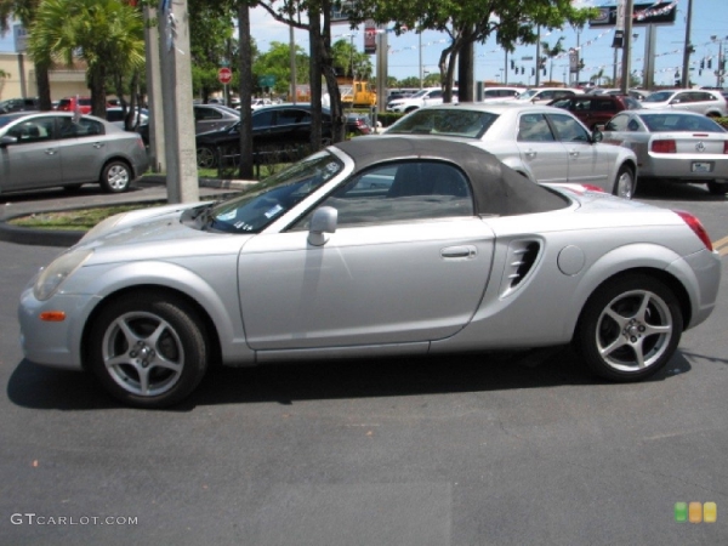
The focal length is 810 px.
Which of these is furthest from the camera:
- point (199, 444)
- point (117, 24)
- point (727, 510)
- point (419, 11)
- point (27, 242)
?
point (117, 24)

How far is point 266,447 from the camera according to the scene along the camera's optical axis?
4.27 metres

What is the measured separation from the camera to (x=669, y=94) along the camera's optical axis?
33.4 meters

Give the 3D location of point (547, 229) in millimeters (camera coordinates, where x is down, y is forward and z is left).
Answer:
(-263, 4945, -1121)

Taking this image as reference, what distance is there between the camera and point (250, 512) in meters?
3.62

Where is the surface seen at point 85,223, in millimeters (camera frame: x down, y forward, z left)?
(-647, 10680, 3669)

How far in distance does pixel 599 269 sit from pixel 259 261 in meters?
2.06

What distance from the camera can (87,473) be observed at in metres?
3.98

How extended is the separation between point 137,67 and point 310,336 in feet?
52.2

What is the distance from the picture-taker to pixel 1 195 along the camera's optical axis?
14.1 meters

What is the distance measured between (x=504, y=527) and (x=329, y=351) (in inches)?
64.7

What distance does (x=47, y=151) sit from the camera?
13.5m

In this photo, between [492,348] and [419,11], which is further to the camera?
[419,11]

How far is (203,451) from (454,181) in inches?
87.5

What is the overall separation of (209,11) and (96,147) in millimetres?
3079

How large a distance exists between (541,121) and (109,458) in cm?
831

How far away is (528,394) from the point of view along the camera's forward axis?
500 cm

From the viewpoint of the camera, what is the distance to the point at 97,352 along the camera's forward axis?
4648mm

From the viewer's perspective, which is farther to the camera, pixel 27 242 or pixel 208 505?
pixel 27 242

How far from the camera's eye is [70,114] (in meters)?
13.9

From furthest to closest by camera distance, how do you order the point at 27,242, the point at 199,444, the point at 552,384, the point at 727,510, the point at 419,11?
the point at 419,11 > the point at 27,242 > the point at 552,384 > the point at 199,444 > the point at 727,510

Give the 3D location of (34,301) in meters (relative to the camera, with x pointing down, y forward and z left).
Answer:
(0.16, 4.68, 1.90)

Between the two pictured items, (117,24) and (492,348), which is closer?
(492,348)
